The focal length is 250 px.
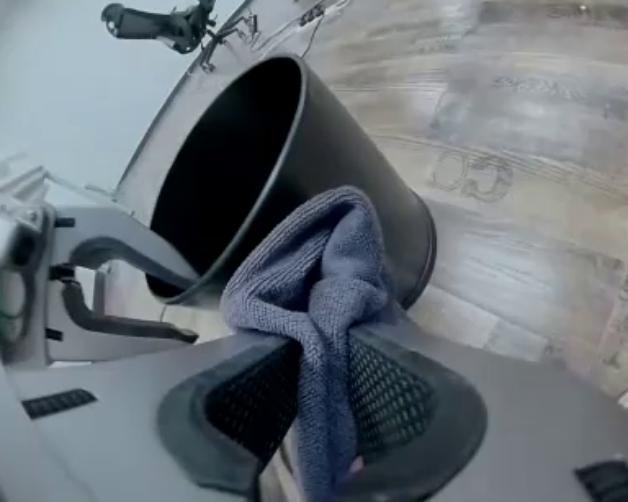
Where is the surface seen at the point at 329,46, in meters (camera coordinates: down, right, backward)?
(-0.633, 0.043, -0.609)

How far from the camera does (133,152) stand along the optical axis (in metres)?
2.778

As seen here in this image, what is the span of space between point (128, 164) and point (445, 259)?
12.668 feet

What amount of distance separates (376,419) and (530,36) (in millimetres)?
556

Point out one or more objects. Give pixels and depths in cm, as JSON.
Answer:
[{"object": "blue-grey cloth", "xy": [326, 268], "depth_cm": 10.8}]

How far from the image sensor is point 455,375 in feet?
0.202

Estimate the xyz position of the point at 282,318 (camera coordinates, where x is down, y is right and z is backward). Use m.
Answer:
(0.027, -0.013, -0.099)

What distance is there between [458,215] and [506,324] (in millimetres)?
141

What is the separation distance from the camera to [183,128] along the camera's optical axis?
1.440 m

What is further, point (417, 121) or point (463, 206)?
point (417, 121)

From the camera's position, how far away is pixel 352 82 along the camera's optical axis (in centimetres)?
48.7

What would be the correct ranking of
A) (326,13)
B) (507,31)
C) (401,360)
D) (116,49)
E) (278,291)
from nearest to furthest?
(401,360), (278,291), (507,31), (326,13), (116,49)

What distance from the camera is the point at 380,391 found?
8.4 cm

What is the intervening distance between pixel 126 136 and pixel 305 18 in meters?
3.147

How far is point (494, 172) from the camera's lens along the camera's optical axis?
0.853 feet

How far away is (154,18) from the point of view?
122.1 cm

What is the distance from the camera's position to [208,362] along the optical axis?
73 millimetres

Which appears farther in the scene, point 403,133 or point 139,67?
point 139,67
